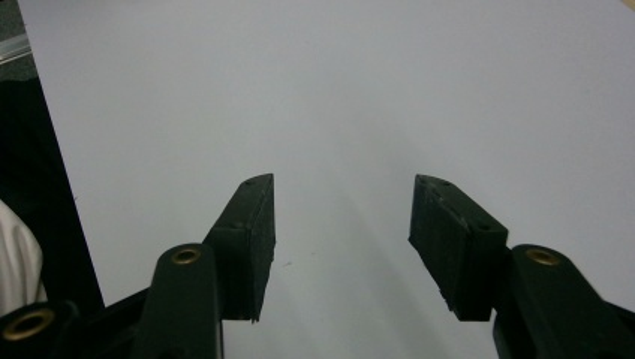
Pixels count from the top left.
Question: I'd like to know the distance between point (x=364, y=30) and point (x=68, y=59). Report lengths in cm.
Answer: approximately 27.2 cm

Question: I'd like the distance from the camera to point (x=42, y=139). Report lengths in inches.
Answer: approximately 13.3 in

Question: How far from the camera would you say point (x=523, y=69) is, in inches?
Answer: approximately 10.8 in

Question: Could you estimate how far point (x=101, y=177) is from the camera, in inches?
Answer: approximately 9.8 in

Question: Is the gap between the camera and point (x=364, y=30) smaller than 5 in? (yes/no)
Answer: no

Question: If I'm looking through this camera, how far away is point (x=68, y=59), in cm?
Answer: approximately 29.5 cm

